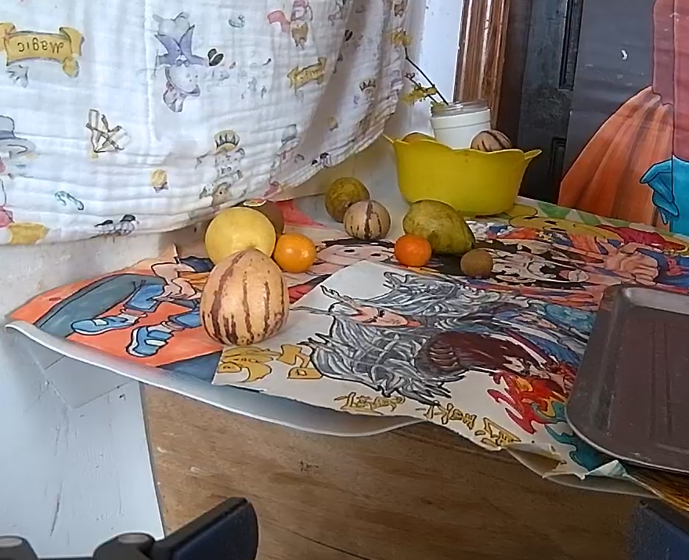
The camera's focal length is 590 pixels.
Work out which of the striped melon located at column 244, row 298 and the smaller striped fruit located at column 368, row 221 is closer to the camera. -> The striped melon
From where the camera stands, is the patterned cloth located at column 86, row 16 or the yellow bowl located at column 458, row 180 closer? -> The patterned cloth
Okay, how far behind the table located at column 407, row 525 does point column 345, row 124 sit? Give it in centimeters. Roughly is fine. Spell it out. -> Thirty centimetres
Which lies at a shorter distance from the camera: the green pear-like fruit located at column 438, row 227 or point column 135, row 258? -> Point column 135, row 258
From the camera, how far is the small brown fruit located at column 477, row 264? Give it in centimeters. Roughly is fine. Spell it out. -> Forty-nine centimetres
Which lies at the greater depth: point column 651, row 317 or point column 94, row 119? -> Point column 651, row 317
